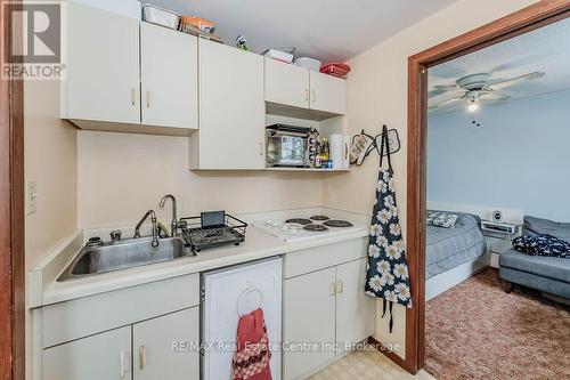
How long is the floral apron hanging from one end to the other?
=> 1.48 meters.
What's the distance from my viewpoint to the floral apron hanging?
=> The camera is 2.17 meters from the floral apron hanging.
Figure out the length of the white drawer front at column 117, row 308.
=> 0.75 meters end to end.
